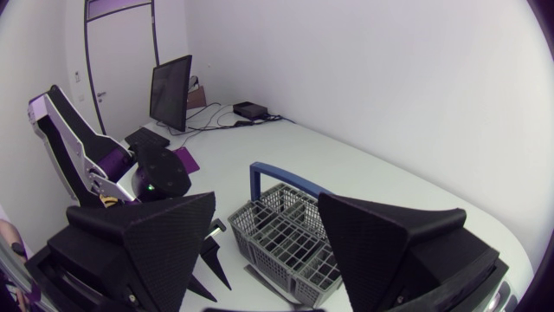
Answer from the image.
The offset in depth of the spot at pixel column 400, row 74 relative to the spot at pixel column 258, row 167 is twenty centimetres.
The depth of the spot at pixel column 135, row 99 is two hundred sixteen centimetres.
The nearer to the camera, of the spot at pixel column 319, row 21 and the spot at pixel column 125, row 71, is the spot at pixel column 319, row 21.
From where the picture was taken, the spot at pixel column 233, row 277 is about thirty-three centimetres away.
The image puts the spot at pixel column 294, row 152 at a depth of seventy-seven centimetres.
